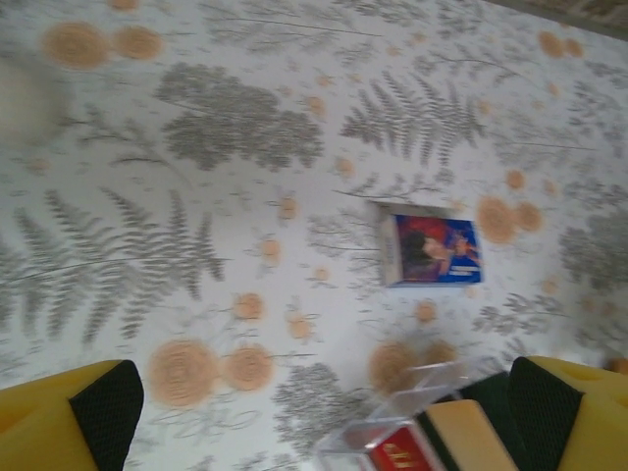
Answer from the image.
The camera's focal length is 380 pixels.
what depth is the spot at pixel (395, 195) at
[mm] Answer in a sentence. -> The estimated depth of the spot at pixel (395, 195) from the camera is 323 mm.
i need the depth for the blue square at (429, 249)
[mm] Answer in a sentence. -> From where the picture was taken, the blue square at (429, 249) is about 284 mm away.
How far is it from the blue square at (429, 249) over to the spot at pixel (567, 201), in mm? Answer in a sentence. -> distance from the blue square at (429, 249) to the spot at pixel (567, 201) is roughly 211 mm
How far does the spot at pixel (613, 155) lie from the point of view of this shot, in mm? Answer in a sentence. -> The camera depth at the spot at pixel (613, 155) is 438 mm.
